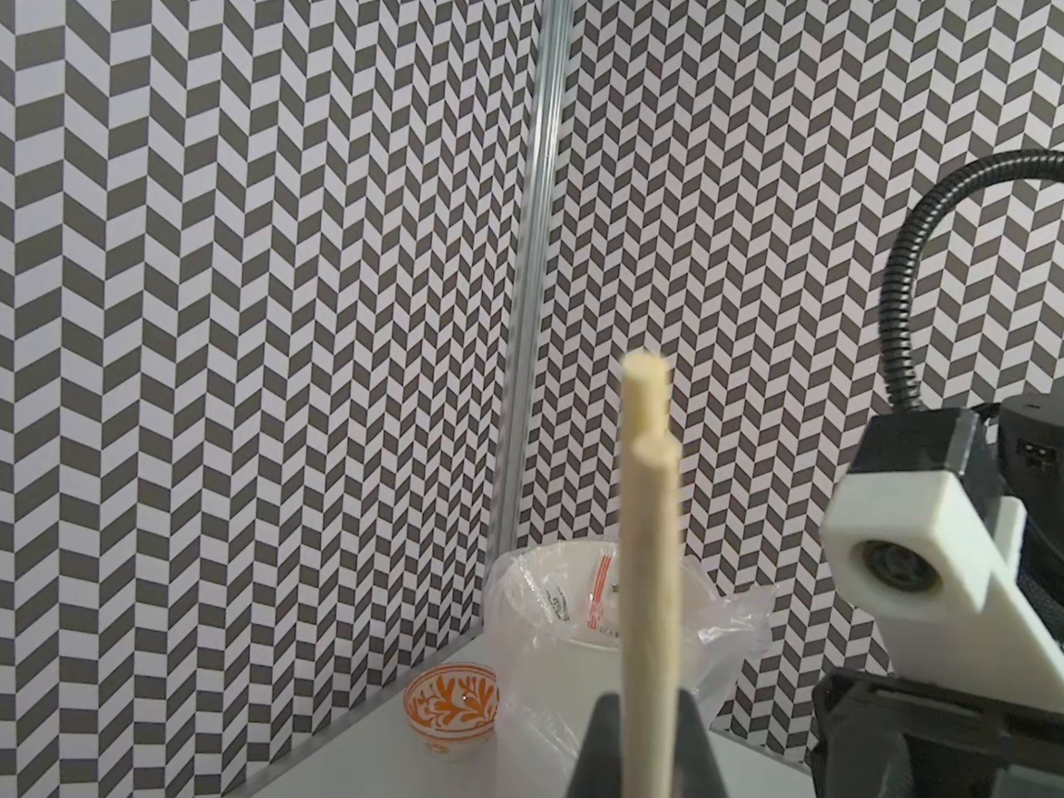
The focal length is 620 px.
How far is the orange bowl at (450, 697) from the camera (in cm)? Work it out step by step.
Physical size ≈ 9.1 cm
Edges: (444, 664), (459, 753)
Size in pixels = √((459 − 444)² + (753 − 664)²) = 90 px
Distance = focal length × physical size ÷ size in pixels = 620 × 9.1 ÷ 90 = 62.7 cm
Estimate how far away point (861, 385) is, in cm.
70.2
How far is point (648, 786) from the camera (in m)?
0.071
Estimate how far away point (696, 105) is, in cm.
75.9
